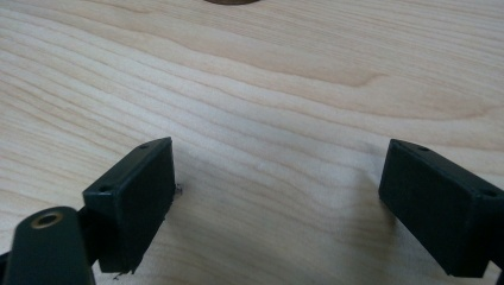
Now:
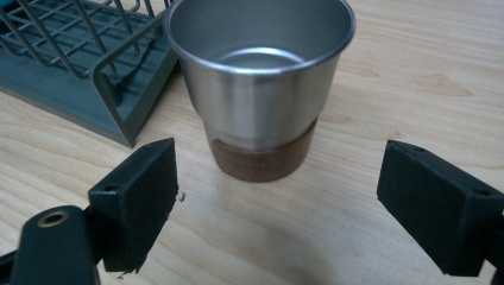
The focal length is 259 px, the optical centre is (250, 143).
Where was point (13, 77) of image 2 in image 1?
out of view
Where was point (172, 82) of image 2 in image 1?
out of view
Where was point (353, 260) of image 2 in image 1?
[325, 55]
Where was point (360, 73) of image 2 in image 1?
out of view
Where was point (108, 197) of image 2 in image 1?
on the gripper
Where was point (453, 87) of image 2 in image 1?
out of view
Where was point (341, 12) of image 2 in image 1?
out of view
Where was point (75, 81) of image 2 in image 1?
out of view
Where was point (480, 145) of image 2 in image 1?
out of view
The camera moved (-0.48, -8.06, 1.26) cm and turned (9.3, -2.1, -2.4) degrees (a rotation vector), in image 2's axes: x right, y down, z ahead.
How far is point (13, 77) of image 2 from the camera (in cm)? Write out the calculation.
Match in image 1: out of view, so can't triangulate
Estimated depth ≈ 18.9 cm
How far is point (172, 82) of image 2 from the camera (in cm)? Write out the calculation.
Match in image 1: out of view, so can't triangulate
Estimated depth ≈ 20.7 cm
